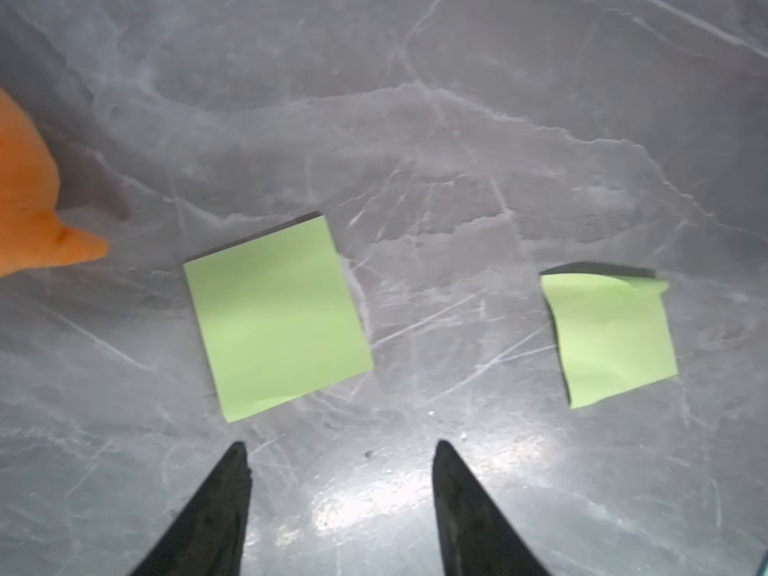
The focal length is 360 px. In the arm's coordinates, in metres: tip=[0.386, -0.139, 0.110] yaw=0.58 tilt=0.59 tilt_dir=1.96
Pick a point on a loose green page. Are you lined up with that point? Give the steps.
Loose green page: at (608, 337)
Where the gripper would land: (323, 380)
Gap right in the picture ~ 0.166 m
Gap up in the picture ~ 0.018 m
Picture right, in the arm's axes = (cos(yaw), sin(yaw)) = (cos(0.58), sin(0.58)) = (0.836, 0.548)
Picture up, in the arm's axes = (-sin(yaw), cos(yaw)) = (-0.548, 0.836)
Move = gap right * picture right + gap up * picture up = 0.166 * (0.836, 0.548) + 0.018 * (-0.548, 0.836) = (0.129, 0.106) m
Target = tip + move = (0.386, -0.139) + (0.129, 0.106) = (0.515, -0.033) m
Length of the move = sqrt(0.129**2 + 0.106**2) = 0.167 m
Lined up (within 0.02 m)? 0.167 >= 0.02, so no
